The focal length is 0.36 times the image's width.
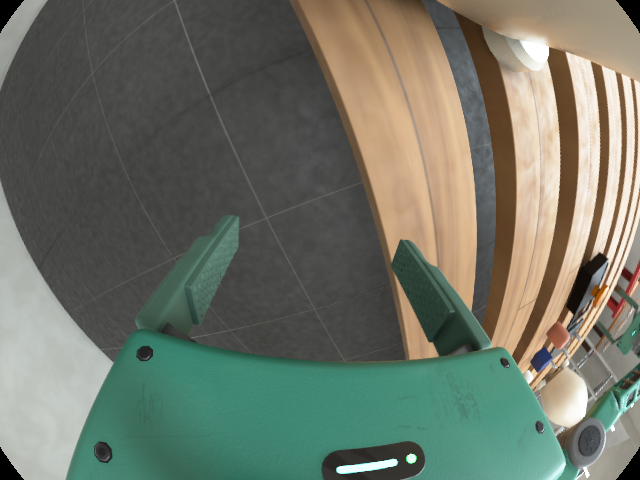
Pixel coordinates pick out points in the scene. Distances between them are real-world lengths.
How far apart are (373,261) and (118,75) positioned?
1.645 m

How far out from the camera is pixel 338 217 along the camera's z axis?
1018 millimetres

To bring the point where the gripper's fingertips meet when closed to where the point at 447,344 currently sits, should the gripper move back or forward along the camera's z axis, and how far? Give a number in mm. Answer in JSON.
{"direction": "back", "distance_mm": 60}

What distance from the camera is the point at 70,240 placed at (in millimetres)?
976

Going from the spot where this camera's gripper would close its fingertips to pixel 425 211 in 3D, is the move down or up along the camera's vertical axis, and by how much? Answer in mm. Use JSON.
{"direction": "up", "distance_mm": 34}

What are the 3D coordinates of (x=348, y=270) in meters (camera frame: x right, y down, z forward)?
(0.145, 0.155, 1.153)

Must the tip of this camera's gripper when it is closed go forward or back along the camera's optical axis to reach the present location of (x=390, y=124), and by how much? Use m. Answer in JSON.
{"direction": "forward", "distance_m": 0.052}

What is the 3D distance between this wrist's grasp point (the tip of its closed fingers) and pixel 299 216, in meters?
0.872

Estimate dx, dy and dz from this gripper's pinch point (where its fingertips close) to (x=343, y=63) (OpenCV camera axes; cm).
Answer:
(2.2, -16.6, 2.3)

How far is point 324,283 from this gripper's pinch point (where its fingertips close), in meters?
1.063

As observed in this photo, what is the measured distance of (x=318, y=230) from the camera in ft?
3.422

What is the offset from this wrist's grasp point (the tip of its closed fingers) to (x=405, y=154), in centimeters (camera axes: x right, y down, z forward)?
(8.7, -8.9, 6.6)

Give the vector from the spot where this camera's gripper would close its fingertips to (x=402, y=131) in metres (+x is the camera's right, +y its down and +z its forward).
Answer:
(0.082, -0.110, 0.055)

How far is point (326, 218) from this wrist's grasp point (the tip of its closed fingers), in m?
0.877

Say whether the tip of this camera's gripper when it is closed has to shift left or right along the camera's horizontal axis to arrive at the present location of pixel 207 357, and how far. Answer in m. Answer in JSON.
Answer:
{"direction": "left", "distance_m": 0.023}

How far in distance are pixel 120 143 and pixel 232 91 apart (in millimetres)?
655

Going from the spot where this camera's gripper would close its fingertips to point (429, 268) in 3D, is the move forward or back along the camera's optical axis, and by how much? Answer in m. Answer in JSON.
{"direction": "back", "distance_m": 0.031}

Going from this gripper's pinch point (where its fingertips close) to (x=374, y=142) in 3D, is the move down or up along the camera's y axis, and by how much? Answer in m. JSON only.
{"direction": "up", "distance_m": 0.097}

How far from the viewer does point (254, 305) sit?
124.2cm

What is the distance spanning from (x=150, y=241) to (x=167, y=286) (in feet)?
4.249
